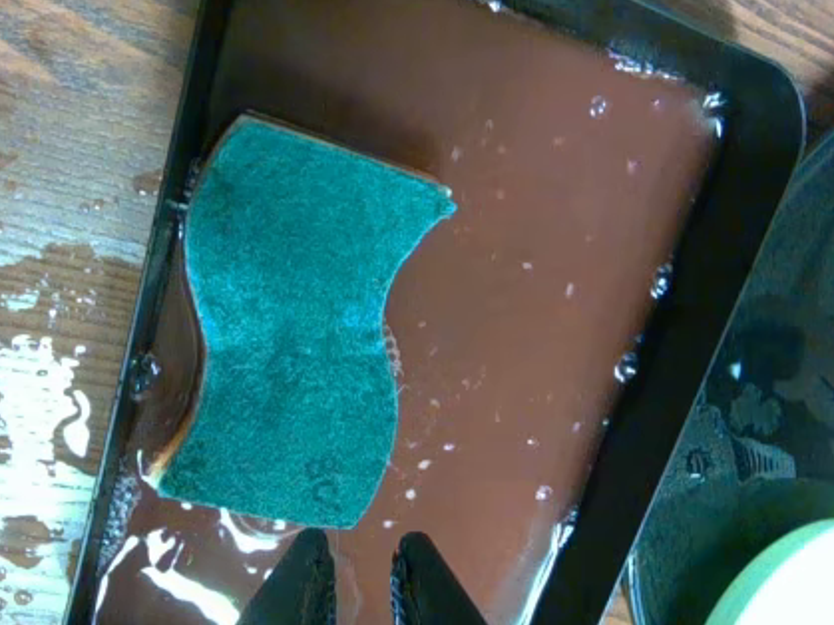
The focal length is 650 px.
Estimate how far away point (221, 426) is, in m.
0.195
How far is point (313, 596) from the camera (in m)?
0.073
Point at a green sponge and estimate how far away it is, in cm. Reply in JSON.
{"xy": [311, 217], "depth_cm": 18.3}
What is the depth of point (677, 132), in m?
0.229
